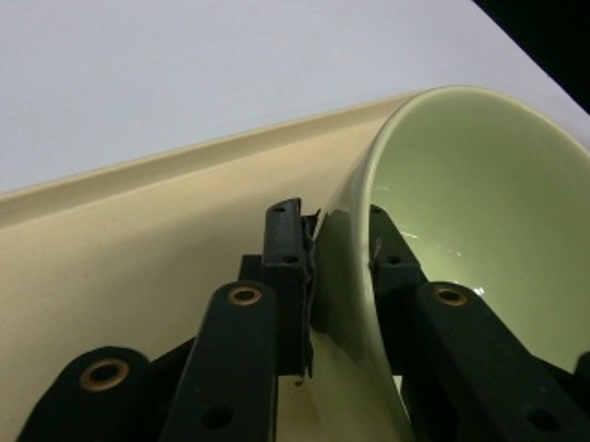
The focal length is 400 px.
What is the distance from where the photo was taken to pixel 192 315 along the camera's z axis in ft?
0.52

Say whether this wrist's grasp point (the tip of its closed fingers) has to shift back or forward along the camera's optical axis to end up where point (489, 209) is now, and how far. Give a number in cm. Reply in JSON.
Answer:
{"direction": "forward", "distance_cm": 2.4}

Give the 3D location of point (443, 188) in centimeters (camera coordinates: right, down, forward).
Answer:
(5.0, -1.1, 13.6)

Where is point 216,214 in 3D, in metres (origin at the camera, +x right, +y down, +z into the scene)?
(-0.037, -0.003, 0.188)

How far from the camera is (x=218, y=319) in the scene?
0.197 feet

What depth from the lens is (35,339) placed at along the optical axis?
0.440 ft

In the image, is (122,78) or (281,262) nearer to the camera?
(281,262)

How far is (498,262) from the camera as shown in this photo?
142mm

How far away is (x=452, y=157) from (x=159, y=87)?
0.17 metres

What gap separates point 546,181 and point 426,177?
0.04 metres

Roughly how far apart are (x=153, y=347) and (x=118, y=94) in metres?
0.13

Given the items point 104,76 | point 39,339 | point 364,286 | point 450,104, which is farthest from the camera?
point 104,76

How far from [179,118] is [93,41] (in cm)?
6.8

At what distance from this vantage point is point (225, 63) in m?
0.25

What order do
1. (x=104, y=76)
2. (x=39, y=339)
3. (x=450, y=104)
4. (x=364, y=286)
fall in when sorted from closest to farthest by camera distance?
(x=364, y=286) < (x=450, y=104) < (x=39, y=339) < (x=104, y=76)

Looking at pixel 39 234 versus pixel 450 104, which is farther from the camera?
pixel 39 234

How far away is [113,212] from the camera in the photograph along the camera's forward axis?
168 mm

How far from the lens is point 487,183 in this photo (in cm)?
13.2

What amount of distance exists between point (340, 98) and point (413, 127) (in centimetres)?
17.8

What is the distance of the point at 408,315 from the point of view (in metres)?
0.07

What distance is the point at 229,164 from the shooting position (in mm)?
206

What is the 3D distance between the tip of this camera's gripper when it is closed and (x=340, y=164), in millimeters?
132

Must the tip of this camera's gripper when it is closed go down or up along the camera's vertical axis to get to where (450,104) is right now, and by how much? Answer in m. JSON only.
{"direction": "up", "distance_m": 0.039}

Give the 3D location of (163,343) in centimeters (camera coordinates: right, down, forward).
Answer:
(-5.0, 4.6, 14.9)

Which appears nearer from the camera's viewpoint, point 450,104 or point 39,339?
point 450,104

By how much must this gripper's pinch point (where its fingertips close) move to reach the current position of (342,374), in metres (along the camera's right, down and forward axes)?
(0.002, 0.022, -0.037)

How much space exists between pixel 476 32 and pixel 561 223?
0.39 meters
